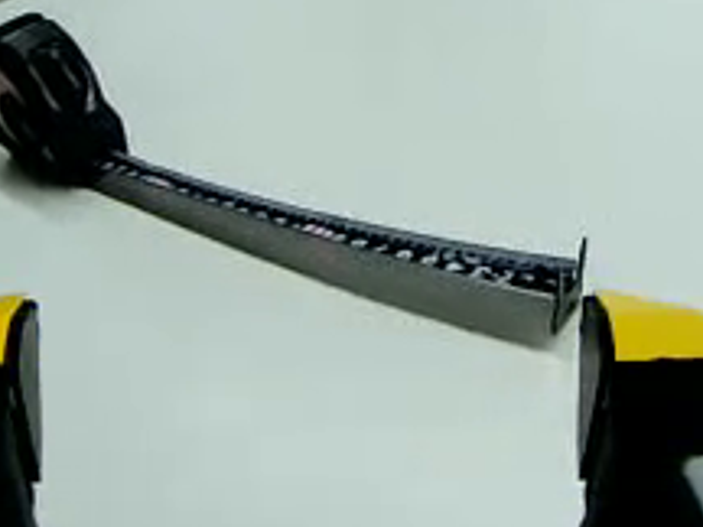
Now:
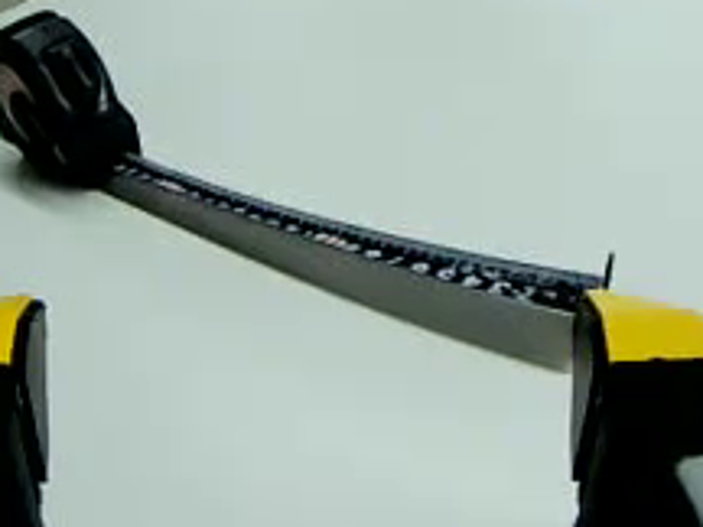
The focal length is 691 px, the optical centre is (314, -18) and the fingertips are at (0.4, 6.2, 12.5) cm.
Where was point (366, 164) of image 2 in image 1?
[349, 159]
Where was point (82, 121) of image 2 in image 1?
[71, 121]
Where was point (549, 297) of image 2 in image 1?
[527, 279]
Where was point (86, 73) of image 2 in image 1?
[74, 74]
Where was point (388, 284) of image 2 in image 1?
[377, 273]
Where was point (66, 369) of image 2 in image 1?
[64, 364]
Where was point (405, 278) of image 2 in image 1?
[396, 268]
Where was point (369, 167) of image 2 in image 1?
[352, 162]
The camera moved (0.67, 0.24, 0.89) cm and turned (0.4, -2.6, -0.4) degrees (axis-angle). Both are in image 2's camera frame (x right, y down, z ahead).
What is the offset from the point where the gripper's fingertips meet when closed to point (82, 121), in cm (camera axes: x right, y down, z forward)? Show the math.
Match in image 1: (71, 121)
Lens distortion: too large to triangulate
Depth ≈ 32.2 cm
Right of the camera ≈ -11.4 cm
Down from the camera ≈ 6.9 cm
From the fingertips = (right, down, depth) − fingertips = (-11.4, 6.9, 32.2) − (0.4, 6.2, 12.5) = (-11.8, 0.7, 19.7) cm
Would the fingertips close on that exact spot? no
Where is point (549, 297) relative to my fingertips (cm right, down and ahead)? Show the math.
Match in image 1: (527, 279)
Lens distortion: too large to triangulate
Depth ≈ 17.8 cm
Right of the camera ≈ 6.8 cm
Down from the camera ≈ 9.2 cm
From the fingertips = (right, down, depth) − fingertips = (6.8, 9.2, 17.8) − (0.4, 6.2, 12.5) = (6.4, 3.0, 5.3) cm
Would the fingertips close on that exact spot? no
